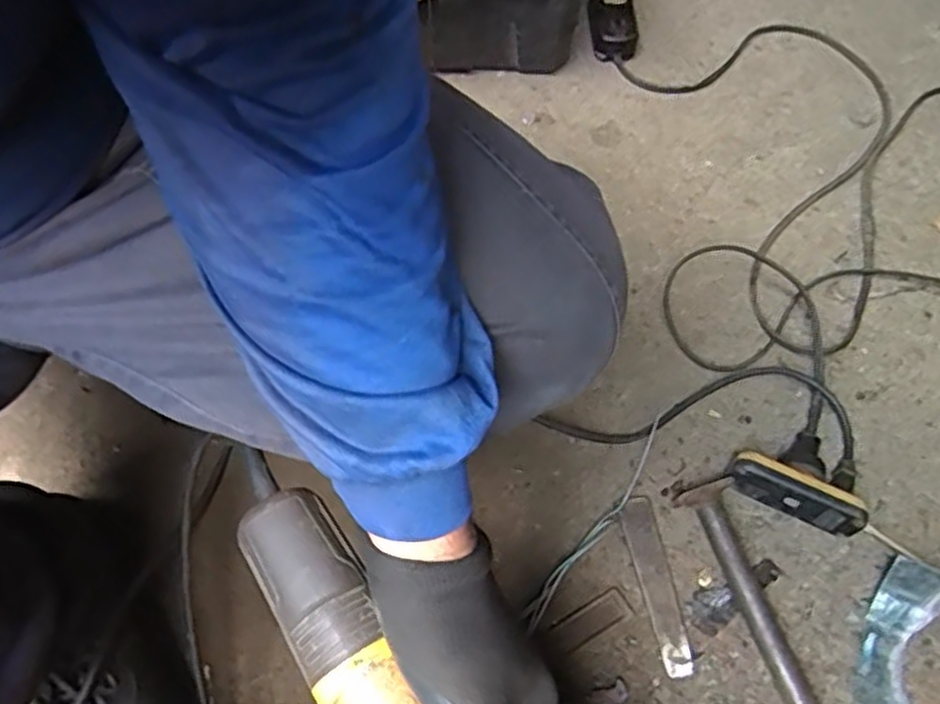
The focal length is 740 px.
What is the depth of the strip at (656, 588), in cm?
61.3
